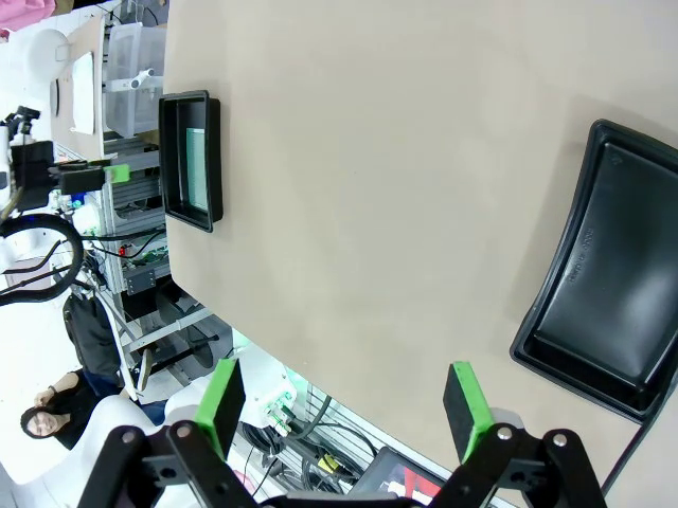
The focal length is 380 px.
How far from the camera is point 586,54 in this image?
0.193 m

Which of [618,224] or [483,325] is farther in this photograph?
[483,325]

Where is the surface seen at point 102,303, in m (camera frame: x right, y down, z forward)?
(-1.110, 0.179, 1.546)

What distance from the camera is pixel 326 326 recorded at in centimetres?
44.2

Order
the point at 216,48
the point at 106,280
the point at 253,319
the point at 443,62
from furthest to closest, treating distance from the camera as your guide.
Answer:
1. the point at 106,280
2. the point at 253,319
3. the point at 216,48
4. the point at 443,62

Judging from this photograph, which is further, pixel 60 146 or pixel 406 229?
pixel 60 146

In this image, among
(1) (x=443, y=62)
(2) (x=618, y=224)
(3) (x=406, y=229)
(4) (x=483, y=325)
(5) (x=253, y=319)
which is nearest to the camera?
(2) (x=618, y=224)

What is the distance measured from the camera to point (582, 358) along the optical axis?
25.8cm

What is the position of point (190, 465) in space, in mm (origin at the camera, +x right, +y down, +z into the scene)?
(-35, 47, 76)

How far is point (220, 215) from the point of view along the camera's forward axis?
1.656ft

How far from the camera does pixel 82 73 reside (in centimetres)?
113.7

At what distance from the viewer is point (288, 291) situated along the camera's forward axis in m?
0.468

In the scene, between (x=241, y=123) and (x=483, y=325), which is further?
(x=241, y=123)

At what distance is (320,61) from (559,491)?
0.375 metres

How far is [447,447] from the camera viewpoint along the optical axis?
1.243ft

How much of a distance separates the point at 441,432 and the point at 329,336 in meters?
0.171

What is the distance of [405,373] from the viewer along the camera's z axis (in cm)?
38.6

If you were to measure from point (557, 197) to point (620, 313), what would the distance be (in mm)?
103

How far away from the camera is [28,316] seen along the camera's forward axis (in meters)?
2.129

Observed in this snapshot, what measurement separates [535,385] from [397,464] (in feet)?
1.381

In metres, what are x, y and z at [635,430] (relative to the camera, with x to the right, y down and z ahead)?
(0.263, 0.146, 0.236)

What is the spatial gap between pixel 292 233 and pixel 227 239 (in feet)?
0.458

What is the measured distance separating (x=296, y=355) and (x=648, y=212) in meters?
0.434
